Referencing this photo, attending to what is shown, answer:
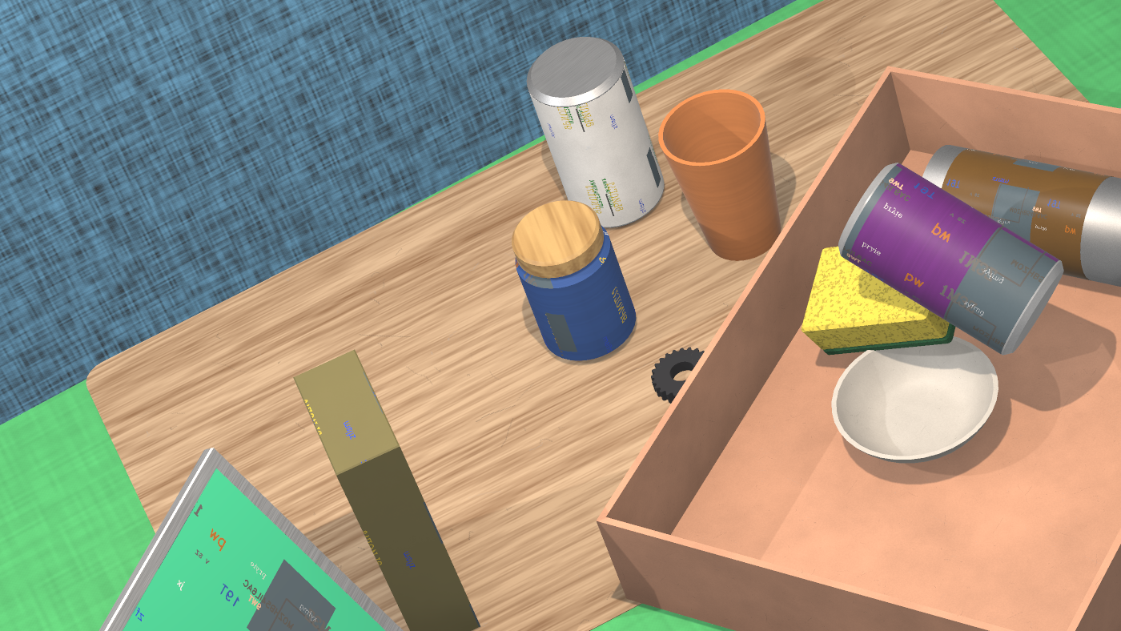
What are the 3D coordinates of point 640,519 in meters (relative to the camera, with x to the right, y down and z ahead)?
(0.048, 0.122, 1.904)

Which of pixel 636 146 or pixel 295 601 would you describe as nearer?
pixel 295 601

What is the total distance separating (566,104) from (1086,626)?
0.530m

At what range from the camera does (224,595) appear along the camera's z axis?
1.805m

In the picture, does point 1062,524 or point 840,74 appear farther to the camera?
point 840,74

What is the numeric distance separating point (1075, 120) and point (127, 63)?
2.352 feet

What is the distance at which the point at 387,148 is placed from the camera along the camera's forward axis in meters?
2.474

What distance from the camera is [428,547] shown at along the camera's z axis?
1.875 meters

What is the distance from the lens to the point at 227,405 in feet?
6.969

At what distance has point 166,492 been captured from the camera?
2082mm

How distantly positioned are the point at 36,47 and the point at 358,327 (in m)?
0.341

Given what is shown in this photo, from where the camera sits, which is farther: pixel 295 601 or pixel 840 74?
pixel 840 74

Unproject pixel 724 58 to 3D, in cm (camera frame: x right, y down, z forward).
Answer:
(11.5, -18.1, 223.5)

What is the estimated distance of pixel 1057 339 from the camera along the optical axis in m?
1.969

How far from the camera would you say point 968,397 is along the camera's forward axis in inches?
76.62

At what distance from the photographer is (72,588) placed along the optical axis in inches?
80.56

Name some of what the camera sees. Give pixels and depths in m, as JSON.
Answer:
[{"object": "bowl", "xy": [915, 400], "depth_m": 1.959}, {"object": "jar", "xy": [572, 280], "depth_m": 2.009}]

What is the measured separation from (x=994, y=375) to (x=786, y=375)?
0.476ft
